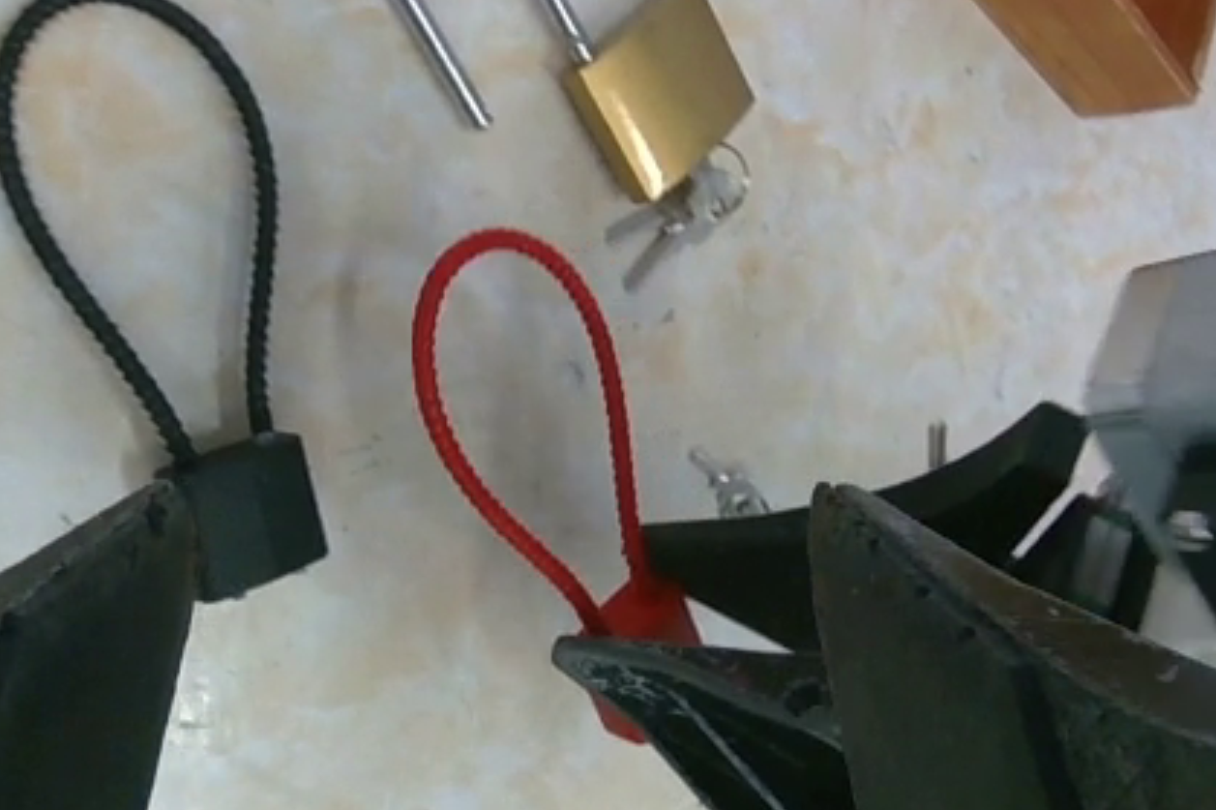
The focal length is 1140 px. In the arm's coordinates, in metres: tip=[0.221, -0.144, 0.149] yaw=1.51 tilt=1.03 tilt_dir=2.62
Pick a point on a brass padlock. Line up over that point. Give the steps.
Brass padlock: at (660, 94)
Going straight down, the gripper lands at: (169, 459)
Error right in the picture: about 0.141 m
Error up in the picture: about 0.100 m
Picture right, in the arm's axes = (cos(yaw), sin(yaw)) = (cos(1.51), sin(1.51)) = (0.061, 0.998)
Picture up, in the arm's axes = (-sin(yaw), cos(yaw)) = (-0.998, 0.061)
Move = error right * picture right + error up * picture up = 0.141 * (0.061, 0.998) + 0.100 * (-0.998, 0.061) = (-0.091, 0.147) m
Target = tip + move = (0.221, -0.144) + (-0.091, 0.147) = (0.130, 0.003) m
Distance to move = sqrt((-0.091)^2 + 0.147^2) = 0.173 m
Lined up to begin with (within 0.02 m)? 0.173 >= 0.02, so no
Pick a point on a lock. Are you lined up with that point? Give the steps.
Lock: at (253, 500)
Going straight down, the gripper lands at: (169, 459)
Error right in the picture: about 0.017 m
Error up in the picture: about -0.009 m
Picture right, in the arm's axes = (cos(yaw), sin(yaw)) = (cos(1.51), sin(1.51)) = (0.061, 0.998)
Picture up, in the arm's axes = (-sin(yaw), cos(yaw)) = (-0.998, 0.061)
Move = error right * picture right + error up * picture up = 0.017 * (0.061, 0.998) + (-0.009) * (-0.998, 0.061) = (0.010, 0.016) m
Target = tip + move = (0.221, -0.144) + (0.010, 0.016) = (0.231, -0.128) m
Distance to move = sqrt(0.010^2 + 0.016^2) = 0.019 m
Lined up (within 0.02 m)? 0.019 < 0.02, so yes
